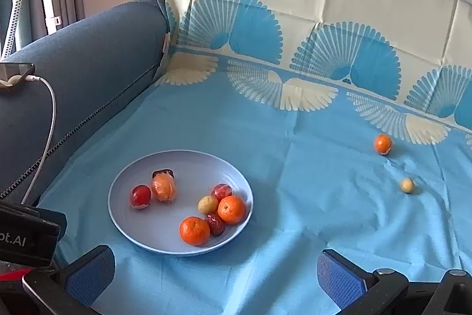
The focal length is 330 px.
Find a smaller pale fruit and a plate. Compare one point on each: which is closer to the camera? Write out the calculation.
Smaller pale fruit: pixel (407, 185), depth ≈ 49.5 cm
Plate: pixel (131, 226), depth ≈ 41.6 cm
Compare the depths: 41.6 < 49.5
Closer: plate
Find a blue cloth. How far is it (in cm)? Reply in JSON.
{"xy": [307, 160], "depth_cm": 55.8}
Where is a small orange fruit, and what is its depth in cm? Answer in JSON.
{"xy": [383, 144], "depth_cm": 56.2}
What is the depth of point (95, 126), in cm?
58.0
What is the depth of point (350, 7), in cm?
64.3
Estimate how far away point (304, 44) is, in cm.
71.7
